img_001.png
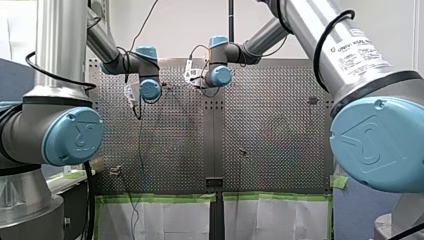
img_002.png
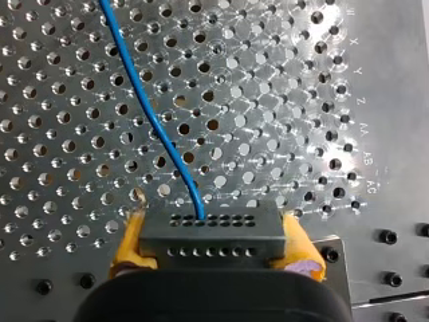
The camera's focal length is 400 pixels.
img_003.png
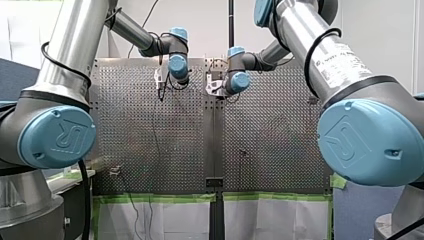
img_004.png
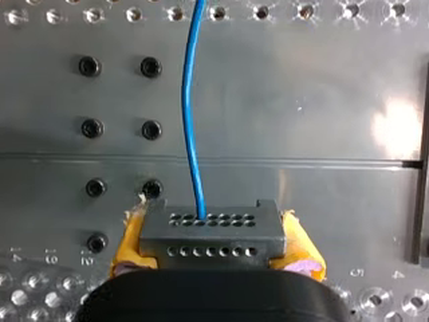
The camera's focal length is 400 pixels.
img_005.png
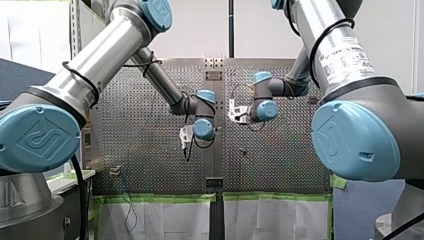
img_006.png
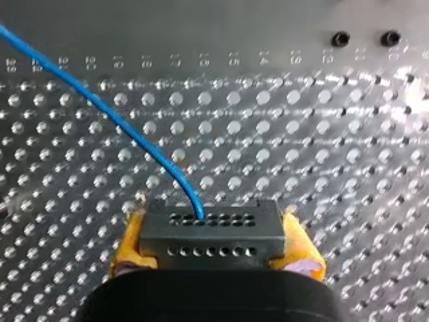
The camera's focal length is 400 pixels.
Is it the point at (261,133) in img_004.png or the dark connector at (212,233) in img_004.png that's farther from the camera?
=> the point at (261,133) in img_004.png
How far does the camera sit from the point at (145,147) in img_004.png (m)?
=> 0.203 metres
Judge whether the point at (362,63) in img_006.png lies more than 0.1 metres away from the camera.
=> yes
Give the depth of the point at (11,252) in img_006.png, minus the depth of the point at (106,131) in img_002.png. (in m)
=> 0.045 metres
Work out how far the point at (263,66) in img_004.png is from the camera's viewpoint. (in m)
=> 0.193 metres
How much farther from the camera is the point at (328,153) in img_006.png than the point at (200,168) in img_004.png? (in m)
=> 0.073 metres
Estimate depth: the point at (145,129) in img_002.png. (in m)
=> 0.279 metres
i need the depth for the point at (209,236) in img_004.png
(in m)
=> 0.116 metres
